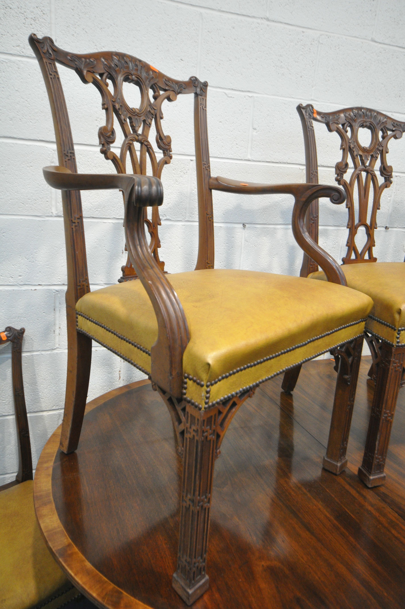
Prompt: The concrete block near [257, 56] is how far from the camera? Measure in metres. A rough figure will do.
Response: 1.78 m

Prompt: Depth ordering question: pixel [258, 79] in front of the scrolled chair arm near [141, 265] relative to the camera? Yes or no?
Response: No

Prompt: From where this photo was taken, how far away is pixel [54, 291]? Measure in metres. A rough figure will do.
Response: 1.68 m

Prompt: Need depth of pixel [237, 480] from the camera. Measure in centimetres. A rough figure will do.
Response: 125 cm

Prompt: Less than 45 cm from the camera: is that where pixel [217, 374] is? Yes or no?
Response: No

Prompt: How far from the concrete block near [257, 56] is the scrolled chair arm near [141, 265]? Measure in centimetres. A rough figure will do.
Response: 120 cm

